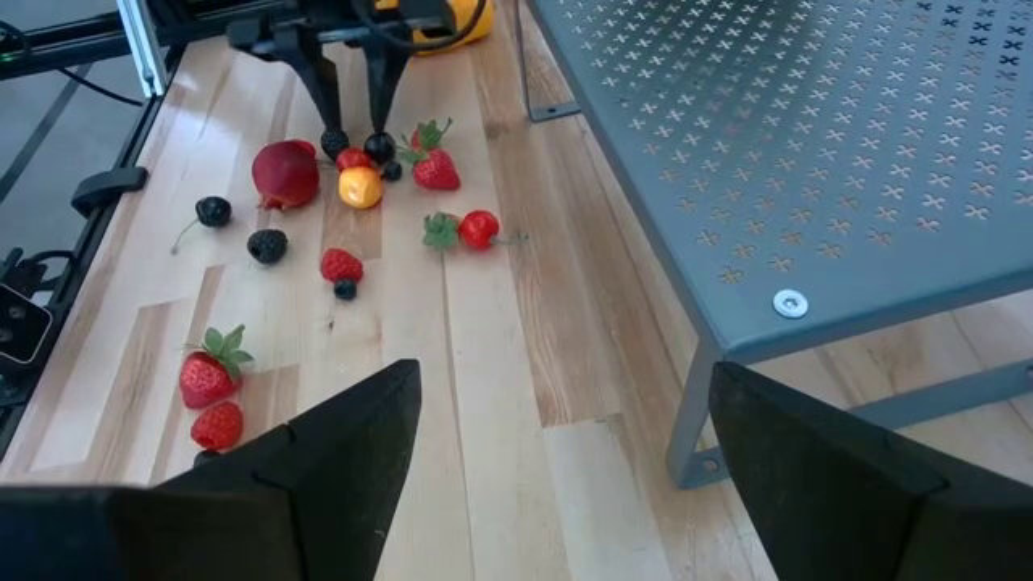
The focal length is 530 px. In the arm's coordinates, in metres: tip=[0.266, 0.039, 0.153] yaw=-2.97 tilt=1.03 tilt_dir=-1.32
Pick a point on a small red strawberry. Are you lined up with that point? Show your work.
Small red strawberry: at (217, 430)
Where the gripper would land, going straight down: (591, 556)
Gap right in the image ≈ -0.197 m
Gap up in the image ≈ 0.064 m
Image right, in the arm's axes = (cos(yaw), sin(yaw)) = (cos(-2.97), sin(-2.97)) = (-0.985, -0.171)
Image up, in the arm's axes = (-sin(yaw), cos(yaw)) = (0.171, -0.985)
Move = gap right × image right + gap up × image up = -0.197 × (-0.985, -0.171) + 0.064 × (0.171, -0.985) = (0.205, -0.029) m
Goal = tip + move = (0.266, 0.039) + (0.205, -0.029) = (0.471, 0.010) m
Length of the move = √(0.205² + (-0.029)²) = 0.207 m
Lined up (within 0.02 m)? 0.207 ≥ 0.02, so no
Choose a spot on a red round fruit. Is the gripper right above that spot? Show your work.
Red round fruit: at (478, 226)
Where the gripper would land, going straight down: (591, 556)
Gap right in the image ≈ -0.058 m
Gap up in the image ≈ 0.195 m
Image right, in the arm's axes = (cos(yaw), sin(yaw)) = (cos(-2.97), sin(-2.97)) = (-0.985, -0.171)
Image up, in the arm's axes = (-sin(yaw), cos(yaw)) = (0.171, -0.985)
Move = gap right × image right + gap up × image up = -0.058 × (-0.985, -0.171) + 0.195 × (0.171, -0.985) = (0.090, -0.182) m
Goal = tip + move = (0.266, 0.039) + (0.090, -0.182) = (0.356, -0.143) m
Length of the move = √(0.090² + (-0.182)²) = 0.203 m
Lined up (within 0.02 m)? 0.203 ≥ 0.02, so no
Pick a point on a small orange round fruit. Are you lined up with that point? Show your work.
Small orange round fruit: at (360, 188)
Where the gripper would land, going straight down: (591, 556)
Gap right in the image ≈ -0.146 m
Gap up in the image ≈ 0.241 m
Image right, in the arm's axes = (cos(yaw), sin(yaw)) = (cos(-2.97), sin(-2.97)) = (-0.985, -0.171)
Image up, in the arm's axes = (-sin(yaw), cos(yaw)) = (0.171, -0.985)
Move = gap right × image right + gap up × image up = -0.146 × (-0.985, -0.171) + 0.241 × (0.171, -0.985) = (0.185, -0.212) m
Goal = tip + move = (0.266, 0.039) + (0.185, -0.212) = (0.451, -0.173) m
Length of the move = √(0.185² + (-0.212)²) = 0.281 m
Lined up (within 0.02 m)? 0.281 ≥ 0.02, so no
